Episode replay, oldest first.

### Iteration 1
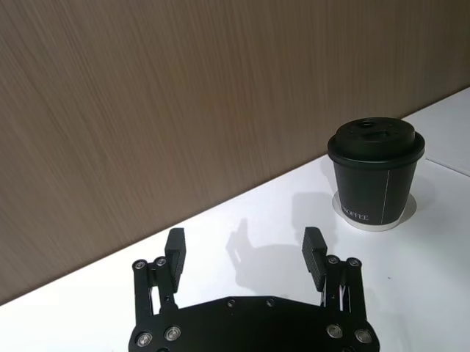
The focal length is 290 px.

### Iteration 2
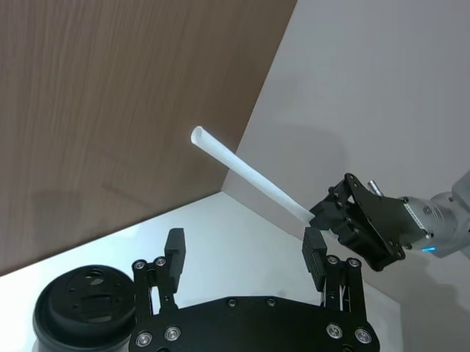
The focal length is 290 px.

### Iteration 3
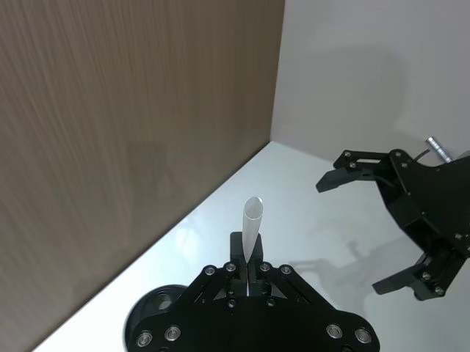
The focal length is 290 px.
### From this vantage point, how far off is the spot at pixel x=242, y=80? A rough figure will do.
56 centimetres.

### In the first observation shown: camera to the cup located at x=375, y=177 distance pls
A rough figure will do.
27 centimetres.

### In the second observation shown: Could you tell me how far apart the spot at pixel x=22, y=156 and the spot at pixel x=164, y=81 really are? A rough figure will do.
21 centimetres.

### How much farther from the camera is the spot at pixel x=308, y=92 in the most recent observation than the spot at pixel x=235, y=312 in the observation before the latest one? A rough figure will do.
52 centimetres.

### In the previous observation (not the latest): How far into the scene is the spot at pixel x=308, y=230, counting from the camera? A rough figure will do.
17 centimetres.

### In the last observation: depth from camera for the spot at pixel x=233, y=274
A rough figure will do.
15 centimetres.

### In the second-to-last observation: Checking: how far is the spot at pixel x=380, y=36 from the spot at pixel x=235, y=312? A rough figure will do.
60 centimetres.

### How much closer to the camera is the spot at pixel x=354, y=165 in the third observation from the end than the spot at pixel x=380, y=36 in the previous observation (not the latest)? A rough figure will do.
28 centimetres.

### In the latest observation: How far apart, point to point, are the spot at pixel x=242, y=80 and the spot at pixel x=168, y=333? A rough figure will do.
51 centimetres.

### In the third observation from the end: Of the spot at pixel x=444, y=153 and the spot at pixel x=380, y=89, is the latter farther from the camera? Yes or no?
Yes.

